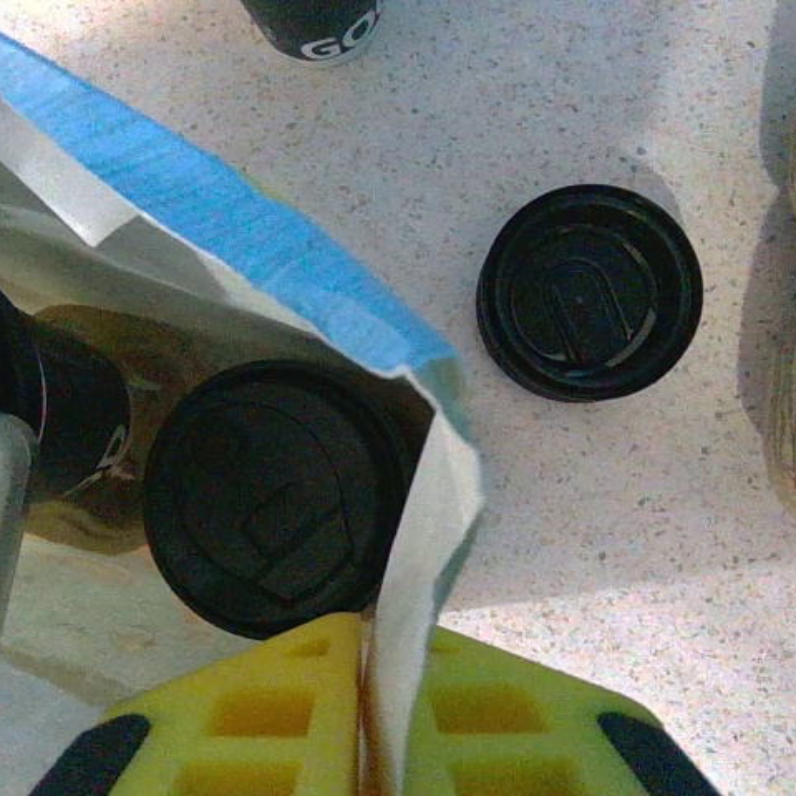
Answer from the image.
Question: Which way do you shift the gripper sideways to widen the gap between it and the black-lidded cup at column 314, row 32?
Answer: right

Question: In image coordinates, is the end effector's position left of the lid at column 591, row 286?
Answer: Yes.

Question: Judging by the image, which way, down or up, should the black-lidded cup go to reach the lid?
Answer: down

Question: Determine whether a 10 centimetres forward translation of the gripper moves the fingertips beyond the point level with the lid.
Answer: No.

